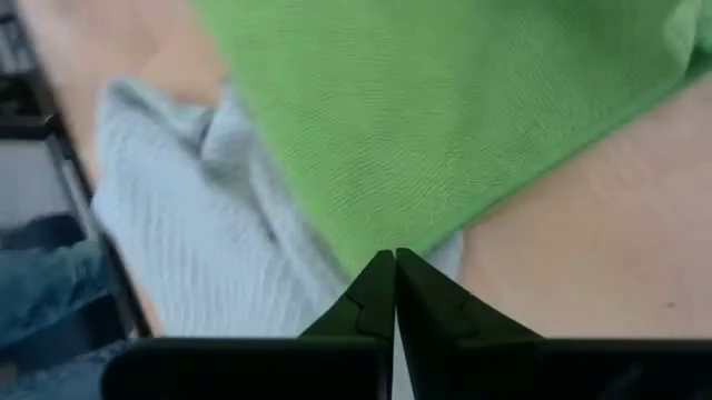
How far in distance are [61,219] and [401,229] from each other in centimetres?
28.5

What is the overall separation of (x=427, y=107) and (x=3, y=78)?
0.988 ft

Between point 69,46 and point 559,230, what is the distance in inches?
13.16

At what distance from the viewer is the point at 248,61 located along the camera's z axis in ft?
0.583

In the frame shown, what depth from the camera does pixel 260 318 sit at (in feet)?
0.590

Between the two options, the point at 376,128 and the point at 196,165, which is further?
the point at 196,165

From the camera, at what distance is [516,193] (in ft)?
0.462

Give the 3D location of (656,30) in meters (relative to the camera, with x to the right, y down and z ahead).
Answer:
(0.094, -0.054, 0.113)

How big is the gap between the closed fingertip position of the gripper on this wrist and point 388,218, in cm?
4.1

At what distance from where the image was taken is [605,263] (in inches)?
5.11

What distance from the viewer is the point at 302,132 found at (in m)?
0.163

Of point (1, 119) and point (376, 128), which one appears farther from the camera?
point (1, 119)

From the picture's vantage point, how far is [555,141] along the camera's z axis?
5.07 inches

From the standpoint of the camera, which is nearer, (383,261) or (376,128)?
(383,261)

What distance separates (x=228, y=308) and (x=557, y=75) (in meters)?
0.186

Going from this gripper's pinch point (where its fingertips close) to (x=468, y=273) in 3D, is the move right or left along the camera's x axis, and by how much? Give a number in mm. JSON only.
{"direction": "right", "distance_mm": 37}

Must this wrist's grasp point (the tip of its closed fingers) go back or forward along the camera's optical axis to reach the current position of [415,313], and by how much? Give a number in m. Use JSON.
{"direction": "back", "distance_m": 0.030}

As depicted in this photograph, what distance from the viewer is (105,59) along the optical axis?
0.243 metres

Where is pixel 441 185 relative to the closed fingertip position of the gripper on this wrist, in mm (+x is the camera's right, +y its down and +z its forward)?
(23, -25, 34)

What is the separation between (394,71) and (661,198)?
4.19 inches

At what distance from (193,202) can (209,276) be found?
41 mm

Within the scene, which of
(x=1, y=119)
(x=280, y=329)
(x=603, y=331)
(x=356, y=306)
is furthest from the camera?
(x=1, y=119)

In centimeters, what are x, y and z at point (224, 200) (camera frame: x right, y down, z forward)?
(-6.5, -0.1, 17.6)

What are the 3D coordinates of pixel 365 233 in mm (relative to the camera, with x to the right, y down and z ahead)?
(3, 13, 151)

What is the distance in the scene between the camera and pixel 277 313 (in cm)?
17.3

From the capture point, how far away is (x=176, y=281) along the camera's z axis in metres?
0.204

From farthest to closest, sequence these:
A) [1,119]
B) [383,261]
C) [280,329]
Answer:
1. [1,119]
2. [280,329]
3. [383,261]
